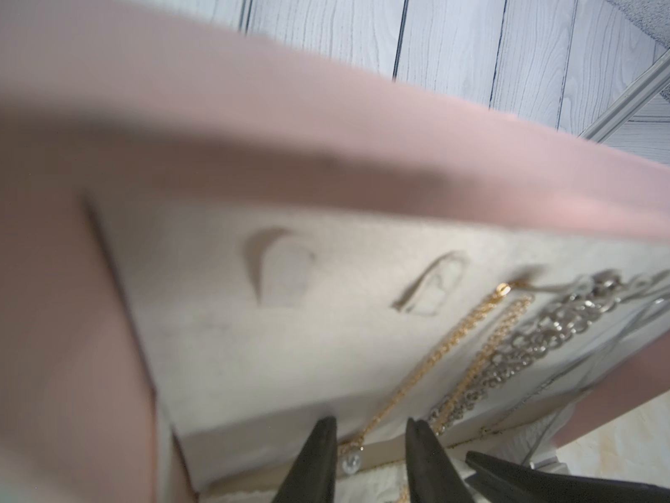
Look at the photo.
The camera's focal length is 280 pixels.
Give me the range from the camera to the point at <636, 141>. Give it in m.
The distance from the camera to the point at <636, 141> is 0.478 metres.

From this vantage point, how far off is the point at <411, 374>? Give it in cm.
The camera sees the point at <411, 374> at a depth of 8.5 centimetres.

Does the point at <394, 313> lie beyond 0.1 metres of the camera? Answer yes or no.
No

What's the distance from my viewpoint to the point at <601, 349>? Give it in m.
From the lens, the point at <601, 349> is about 0.106 metres away.

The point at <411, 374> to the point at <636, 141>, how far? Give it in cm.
Taking depth into account, the point at <411, 374> and the point at <636, 141> are 70.1 centimetres apart.

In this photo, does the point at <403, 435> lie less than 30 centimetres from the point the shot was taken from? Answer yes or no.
Yes

